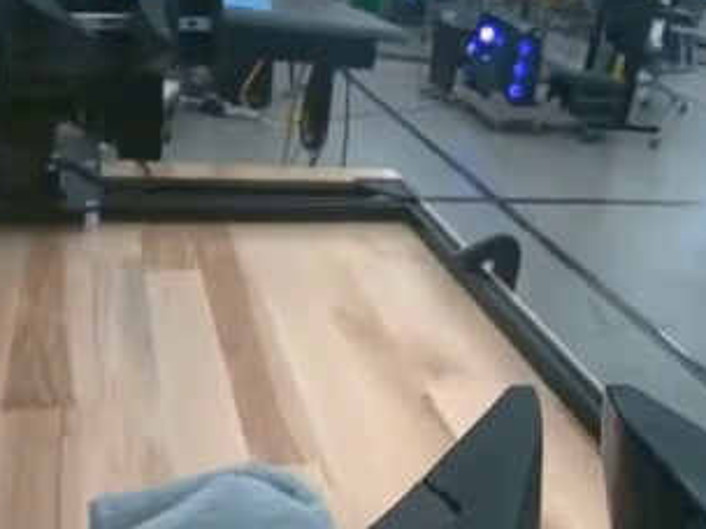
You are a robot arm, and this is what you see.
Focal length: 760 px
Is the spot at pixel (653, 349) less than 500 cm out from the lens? Yes.
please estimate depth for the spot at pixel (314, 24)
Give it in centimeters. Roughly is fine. ~116 cm.
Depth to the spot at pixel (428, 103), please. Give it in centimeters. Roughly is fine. ~531 cm.
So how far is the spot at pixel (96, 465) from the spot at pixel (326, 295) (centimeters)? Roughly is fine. ~26 cm.
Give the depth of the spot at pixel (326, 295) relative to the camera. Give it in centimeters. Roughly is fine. ~66 cm.
